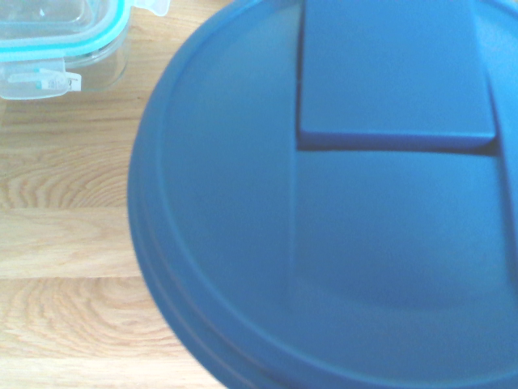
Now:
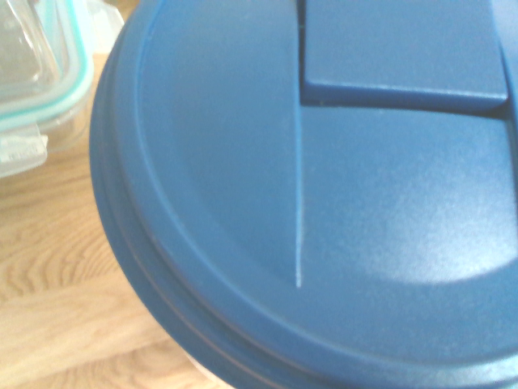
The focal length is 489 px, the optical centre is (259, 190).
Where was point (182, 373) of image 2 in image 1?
[132, 310]
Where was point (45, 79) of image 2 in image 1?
[83, 21]
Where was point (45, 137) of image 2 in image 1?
[79, 75]
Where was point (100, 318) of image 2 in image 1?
[81, 243]
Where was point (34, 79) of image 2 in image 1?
[75, 20]
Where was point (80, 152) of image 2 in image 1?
[112, 98]
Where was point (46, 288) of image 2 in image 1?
[47, 206]
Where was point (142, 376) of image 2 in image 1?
[98, 302]
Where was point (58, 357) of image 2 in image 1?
[36, 266]
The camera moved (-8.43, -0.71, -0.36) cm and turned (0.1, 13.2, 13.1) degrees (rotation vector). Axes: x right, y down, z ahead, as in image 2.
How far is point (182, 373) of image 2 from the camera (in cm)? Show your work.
Same point in image 1: (132, 310)
Lens distortion: small
With the camera's turn undone = (132, 310) rotated by (-0.1, -13.2, -13.1) degrees = (37, 363)
Disparity in x = 37 − 182 = -145 px
Pixels from centre = 37 − 259 = -222 px
Depth = (focal length × move right − pixels from centre × move ahead) / disparity = (489 × (-8.43) − (-222) × (-0.36)) / (-145) = (-4122.27 − 79.92) / (-145) = -4202.19 / (-145) = 29.0 cm
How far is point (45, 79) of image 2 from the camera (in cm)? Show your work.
Same point in image 1: (83, 21)
Lens distortion: small
With the camera's turn undone = (83, 21) rotated by (-0.1, -13.2, -13.1) degrees = (-98, 64)
Disparity in x = -98 − 45 = -143 px
Pixels from centre = -98 − 259 = -357 px
Depth = (focal length × move right − pixels from centre × move ahead) / disparity = (489 × (-8.43) − (-357) × (-0.36)) / (-143) = (-4122.27 − 128.52) / (-143) = -4250.79 / (-143) = 29.7 cm
